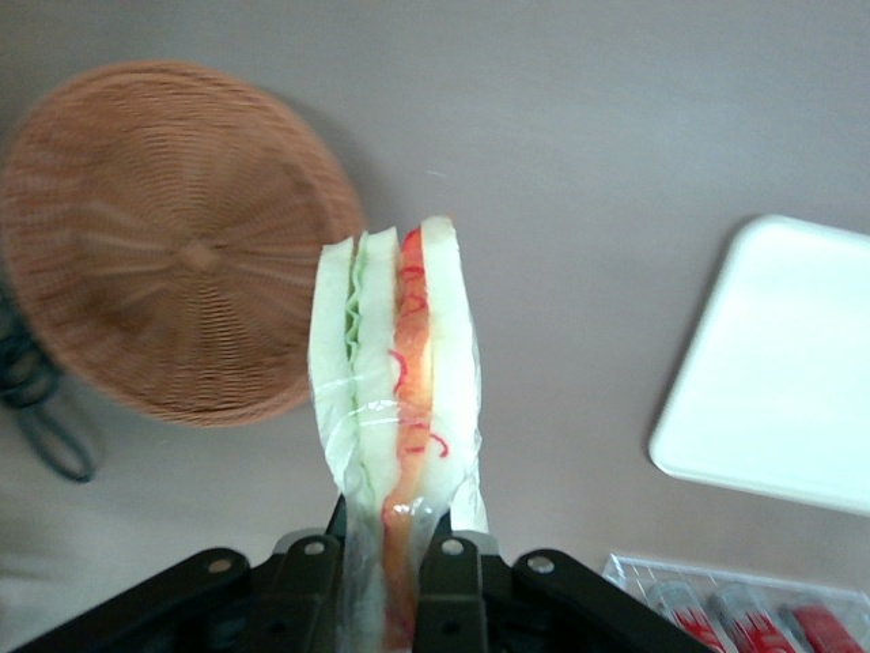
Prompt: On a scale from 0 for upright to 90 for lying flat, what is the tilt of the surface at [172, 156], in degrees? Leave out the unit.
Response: 89

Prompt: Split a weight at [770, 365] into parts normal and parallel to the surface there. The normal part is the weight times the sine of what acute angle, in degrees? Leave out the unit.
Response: 89

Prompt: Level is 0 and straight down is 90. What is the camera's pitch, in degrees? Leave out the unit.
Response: 70

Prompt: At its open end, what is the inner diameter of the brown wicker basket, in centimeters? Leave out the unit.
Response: 27.3

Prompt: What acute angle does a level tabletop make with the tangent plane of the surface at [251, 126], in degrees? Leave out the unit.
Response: 58

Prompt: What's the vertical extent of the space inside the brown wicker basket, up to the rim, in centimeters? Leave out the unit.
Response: 4.2

